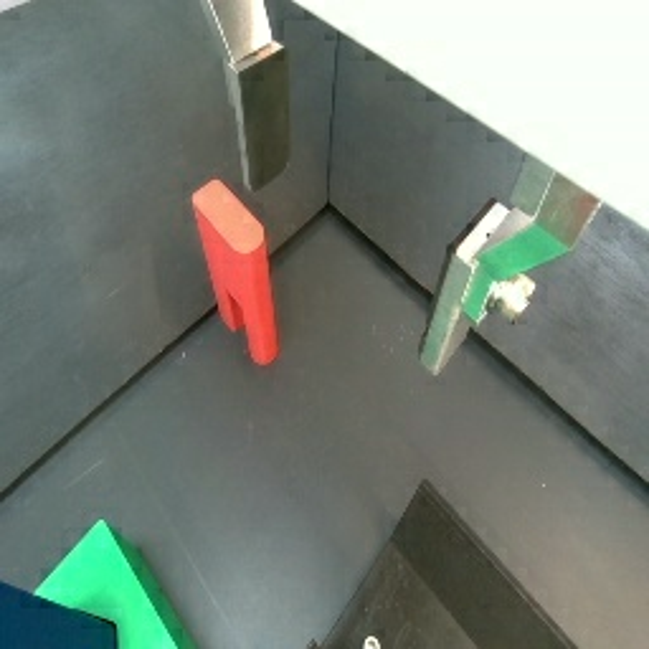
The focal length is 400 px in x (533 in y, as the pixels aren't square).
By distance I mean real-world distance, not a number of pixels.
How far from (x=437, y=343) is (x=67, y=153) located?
0.295 m

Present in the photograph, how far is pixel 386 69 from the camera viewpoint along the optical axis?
37.5cm

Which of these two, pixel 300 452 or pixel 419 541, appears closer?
pixel 419 541

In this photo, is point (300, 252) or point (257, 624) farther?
point (300, 252)

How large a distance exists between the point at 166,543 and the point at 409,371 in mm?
208

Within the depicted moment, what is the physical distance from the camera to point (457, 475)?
29.1 centimetres

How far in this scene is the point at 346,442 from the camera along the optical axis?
30.3 centimetres

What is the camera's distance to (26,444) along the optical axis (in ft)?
0.938

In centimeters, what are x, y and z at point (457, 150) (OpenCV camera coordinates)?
(12.2, -11.5, 34.1)

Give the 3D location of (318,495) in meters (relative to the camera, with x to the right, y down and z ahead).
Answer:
(0.001, 0.091, 0.286)

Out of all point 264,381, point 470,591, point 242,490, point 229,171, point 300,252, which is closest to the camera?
point 470,591

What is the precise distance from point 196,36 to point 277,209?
0.128 meters

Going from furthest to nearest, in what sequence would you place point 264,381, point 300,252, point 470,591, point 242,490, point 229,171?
point 300,252 > point 229,171 > point 264,381 > point 242,490 > point 470,591

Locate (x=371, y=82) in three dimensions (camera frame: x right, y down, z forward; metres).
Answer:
(0.053, -0.179, 0.384)

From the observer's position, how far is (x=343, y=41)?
0.405 metres

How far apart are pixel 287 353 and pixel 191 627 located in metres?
0.164

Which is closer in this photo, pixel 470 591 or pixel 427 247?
pixel 470 591

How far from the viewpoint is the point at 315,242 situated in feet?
1.306

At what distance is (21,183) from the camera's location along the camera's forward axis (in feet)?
0.913

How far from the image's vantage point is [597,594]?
0.838ft

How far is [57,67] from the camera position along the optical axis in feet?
0.939

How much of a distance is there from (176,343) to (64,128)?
0.483 ft

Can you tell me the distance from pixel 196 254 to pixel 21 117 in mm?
139
